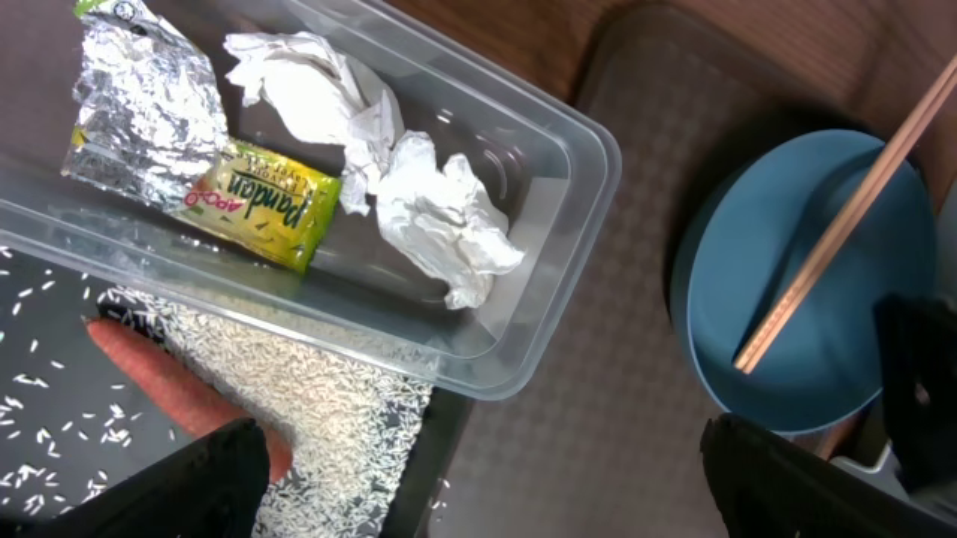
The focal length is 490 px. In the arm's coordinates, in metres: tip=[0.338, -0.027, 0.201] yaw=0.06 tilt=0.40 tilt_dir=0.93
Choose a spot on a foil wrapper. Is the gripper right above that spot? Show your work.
Foil wrapper: at (151, 139)
Going straight down, the gripper lands at: (390, 273)
Offset right in the image ≈ -0.118 m
Offset up in the image ≈ 0.073 m
Image right, in the arm's axes = (cos(yaw), sin(yaw)) = (cos(0.06), sin(0.06)) = (0.998, 0.060)
Image up, in the arm's axes = (-sin(yaw), cos(yaw)) = (-0.060, 0.998)
Move = offset right * image right + offset up * image up = -0.118 * (0.998, 0.060) + 0.073 * (-0.060, 0.998) = (-0.122, 0.066) m
New position = tip + move = (0.338, -0.027) + (-0.122, 0.066) = (0.216, 0.039) m
Length of the move = sqrt((-0.122)^2 + 0.066^2) = 0.139 m
Lined up (within 0.02 m)? 0.139 >= 0.02, so no
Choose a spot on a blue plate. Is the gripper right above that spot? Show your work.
Blue plate: at (766, 215)
Going straight down, the gripper lands at: (390, 273)
Offset right in the image ≈ 0.266 m
Offset up in the image ≈ 0.035 m
Image right, in the arm's axes = (cos(yaw), sin(yaw)) = (cos(0.06), sin(0.06)) = (0.998, 0.060)
Image up, in the arm's axes = (-sin(yaw), cos(yaw)) = (-0.060, 0.998)
Move = offset right * image right + offset up * image up = 0.266 * (0.998, 0.060) + 0.035 * (-0.060, 0.998) = (0.263, 0.051) m
New position = tip + move = (0.338, -0.027) + (0.263, 0.051) = (0.601, 0.024) m
Length of the move = sqrt(0.263^2 + 0.051^2) = 0.268 m
Lined up (within 0.02 m)? 0.268 >= 0.02, so no
